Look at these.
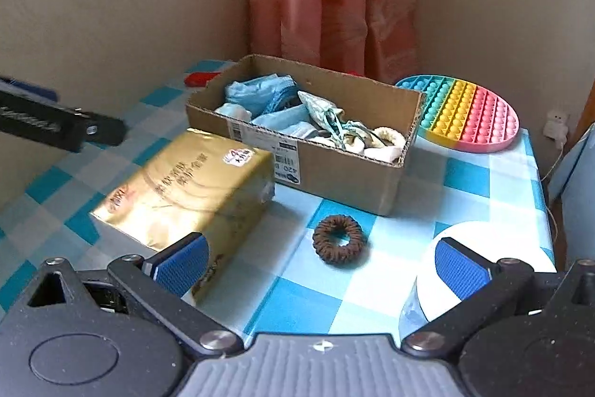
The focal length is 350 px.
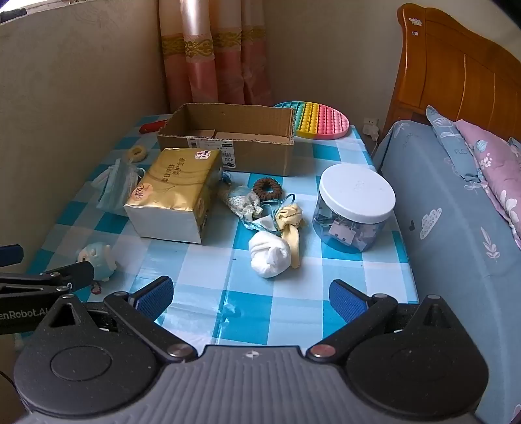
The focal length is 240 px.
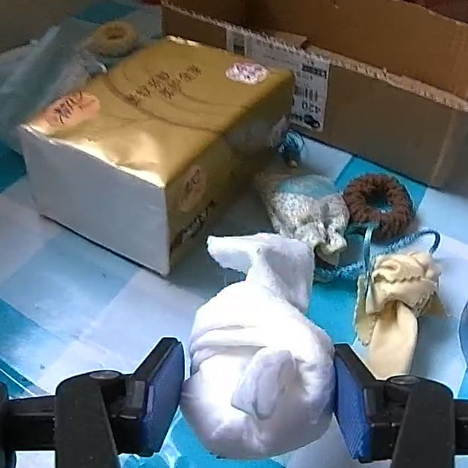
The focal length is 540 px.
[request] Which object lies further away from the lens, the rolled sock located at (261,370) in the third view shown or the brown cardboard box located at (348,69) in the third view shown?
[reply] The brown cardboard box, by depth.
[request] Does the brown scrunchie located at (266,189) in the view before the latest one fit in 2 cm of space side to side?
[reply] No.
